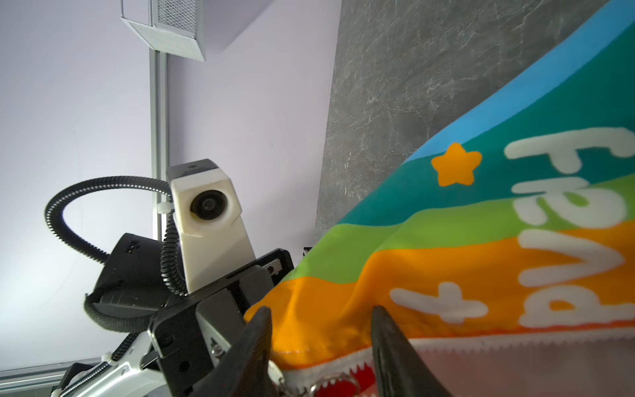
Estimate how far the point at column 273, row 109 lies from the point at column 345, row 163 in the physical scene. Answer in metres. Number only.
0.264
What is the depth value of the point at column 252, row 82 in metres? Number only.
0.556
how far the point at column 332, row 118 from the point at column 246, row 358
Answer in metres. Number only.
0.510
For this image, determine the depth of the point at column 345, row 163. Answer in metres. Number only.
0.450
